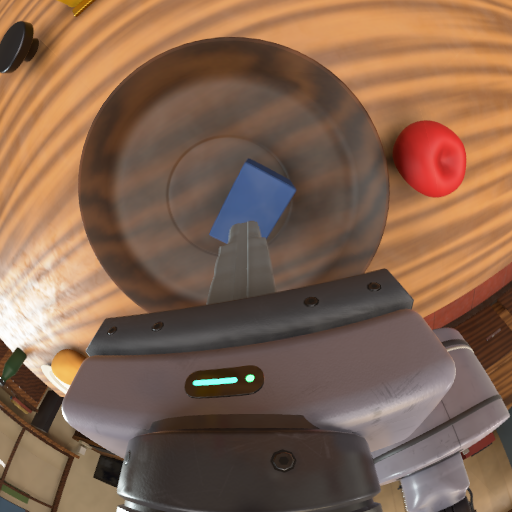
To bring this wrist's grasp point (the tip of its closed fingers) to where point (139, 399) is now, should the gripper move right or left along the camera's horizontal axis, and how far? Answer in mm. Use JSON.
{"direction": "left", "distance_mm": 22}

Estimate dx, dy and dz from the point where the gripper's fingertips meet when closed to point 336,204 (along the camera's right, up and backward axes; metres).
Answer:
(0.104, 0.047, -0.084)

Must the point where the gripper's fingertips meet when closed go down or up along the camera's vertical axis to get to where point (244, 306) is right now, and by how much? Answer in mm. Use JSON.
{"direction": "down", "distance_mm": 31}

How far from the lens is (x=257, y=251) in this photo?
0.423 ft

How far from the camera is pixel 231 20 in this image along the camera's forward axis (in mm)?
179

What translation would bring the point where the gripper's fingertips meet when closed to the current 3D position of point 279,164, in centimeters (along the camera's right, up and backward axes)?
(3.5, 9.2, -7.8)

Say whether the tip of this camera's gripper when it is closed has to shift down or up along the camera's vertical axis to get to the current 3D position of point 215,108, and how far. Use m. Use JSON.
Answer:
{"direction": "up", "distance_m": 0.147}

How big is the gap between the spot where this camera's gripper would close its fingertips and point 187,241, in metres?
0.152

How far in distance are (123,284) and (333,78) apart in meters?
0.343

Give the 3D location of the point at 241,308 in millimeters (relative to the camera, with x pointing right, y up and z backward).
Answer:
(-5, -16, -73)

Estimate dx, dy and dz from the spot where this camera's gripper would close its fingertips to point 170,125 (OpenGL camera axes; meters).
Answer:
(-0.091, 0.134, -0.046)

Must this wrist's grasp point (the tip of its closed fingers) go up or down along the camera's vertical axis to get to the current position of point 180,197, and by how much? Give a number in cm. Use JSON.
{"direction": "up", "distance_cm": 5.9}

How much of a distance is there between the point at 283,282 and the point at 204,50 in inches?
11.66

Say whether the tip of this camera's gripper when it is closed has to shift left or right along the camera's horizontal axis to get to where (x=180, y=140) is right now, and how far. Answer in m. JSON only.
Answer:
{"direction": "left", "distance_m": 0.081}

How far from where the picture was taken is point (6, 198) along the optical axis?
277mm

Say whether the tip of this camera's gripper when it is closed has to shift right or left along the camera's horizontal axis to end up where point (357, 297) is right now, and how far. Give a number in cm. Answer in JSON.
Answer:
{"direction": "right", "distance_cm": 3.7}

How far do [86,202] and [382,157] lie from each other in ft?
1.102

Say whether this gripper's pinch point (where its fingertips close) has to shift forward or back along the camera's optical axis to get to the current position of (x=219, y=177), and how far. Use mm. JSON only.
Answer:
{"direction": "forward", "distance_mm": 86}

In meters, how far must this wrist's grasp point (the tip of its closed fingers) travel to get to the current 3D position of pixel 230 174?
0.120

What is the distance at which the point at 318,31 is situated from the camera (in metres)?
0.183
